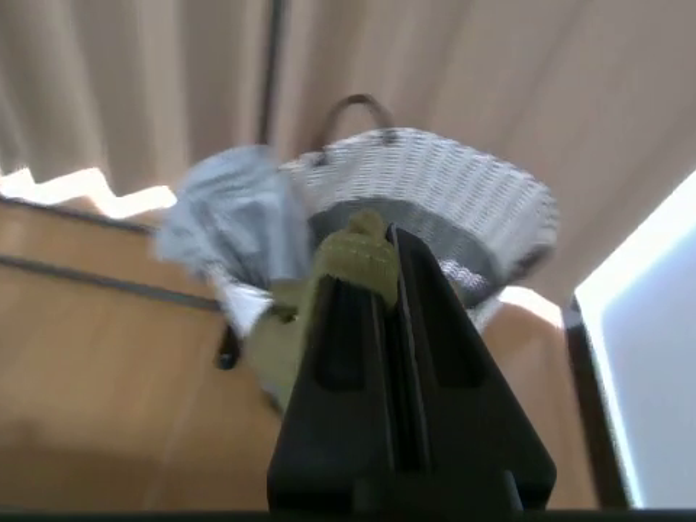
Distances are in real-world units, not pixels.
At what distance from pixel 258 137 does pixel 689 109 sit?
812 mm

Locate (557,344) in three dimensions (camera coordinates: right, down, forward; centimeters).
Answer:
(50.0, 19.9, 112.2)

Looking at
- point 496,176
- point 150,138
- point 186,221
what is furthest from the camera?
point 150,138

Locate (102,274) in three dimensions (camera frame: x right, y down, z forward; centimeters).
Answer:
(-50.0, 2.8, 95.1)

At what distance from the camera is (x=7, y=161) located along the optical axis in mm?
1033

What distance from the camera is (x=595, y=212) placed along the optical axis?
39.61 inches

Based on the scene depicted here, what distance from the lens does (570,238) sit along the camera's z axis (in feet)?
3.510

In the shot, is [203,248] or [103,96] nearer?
[203,248]

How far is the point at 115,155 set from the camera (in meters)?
1.049

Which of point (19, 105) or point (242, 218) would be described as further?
point (19, 105)

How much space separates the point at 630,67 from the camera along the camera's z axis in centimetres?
81.7

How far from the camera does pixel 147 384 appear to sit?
83.8 cm

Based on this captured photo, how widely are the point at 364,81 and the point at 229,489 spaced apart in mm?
759

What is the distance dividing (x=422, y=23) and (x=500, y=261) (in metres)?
0.431

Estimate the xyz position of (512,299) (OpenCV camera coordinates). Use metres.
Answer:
(0.416, 0.097, 1.193)

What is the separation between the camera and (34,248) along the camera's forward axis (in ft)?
3.115

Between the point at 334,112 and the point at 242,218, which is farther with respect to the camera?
the point at 334,112

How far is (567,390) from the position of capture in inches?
41.23

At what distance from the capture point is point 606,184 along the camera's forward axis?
3.161ft

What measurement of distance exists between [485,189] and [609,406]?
514 mm

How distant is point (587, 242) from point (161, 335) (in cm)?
92.8

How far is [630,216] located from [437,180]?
1.497ft

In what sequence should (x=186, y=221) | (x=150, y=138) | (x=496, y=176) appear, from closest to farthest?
(x=186, y=221), (x=496, y=176), (x=150, y=138)
